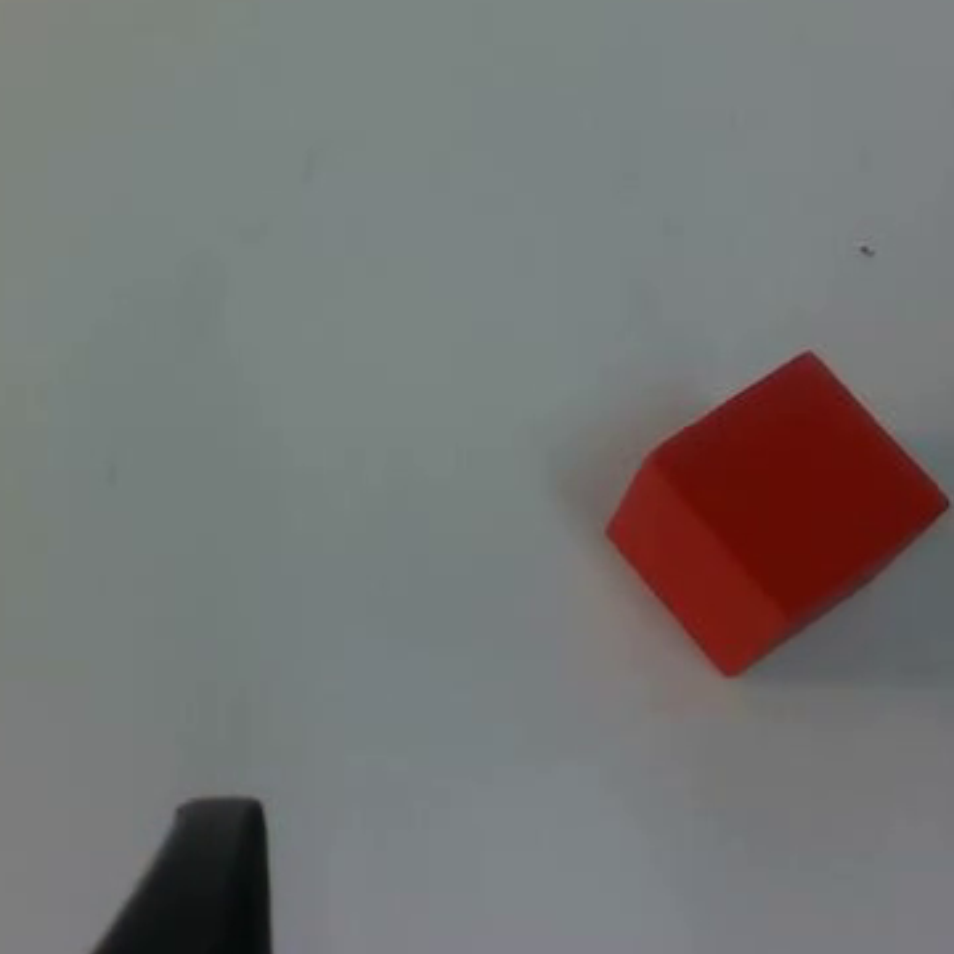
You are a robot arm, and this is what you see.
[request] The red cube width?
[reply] 6.4 centimeters
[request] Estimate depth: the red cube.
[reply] 36.2 centimeters
